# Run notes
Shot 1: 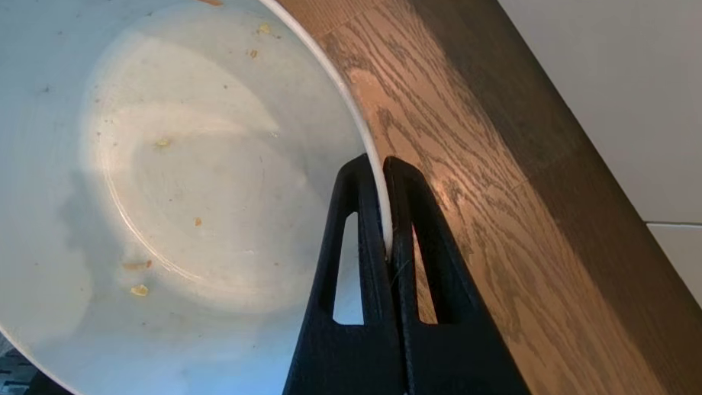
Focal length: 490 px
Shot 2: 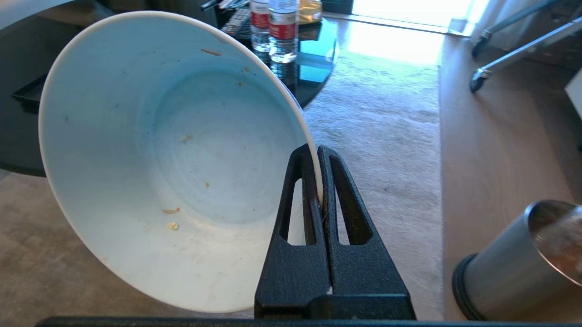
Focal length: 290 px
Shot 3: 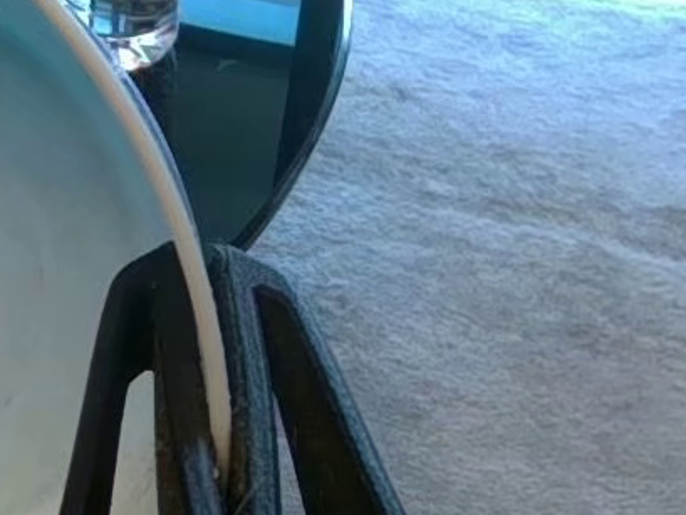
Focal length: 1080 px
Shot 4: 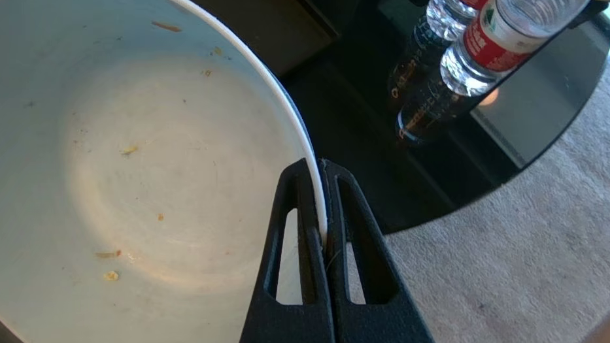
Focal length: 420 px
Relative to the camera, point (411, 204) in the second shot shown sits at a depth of 95.0 cm.
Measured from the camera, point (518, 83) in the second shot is 140.1 cm away.
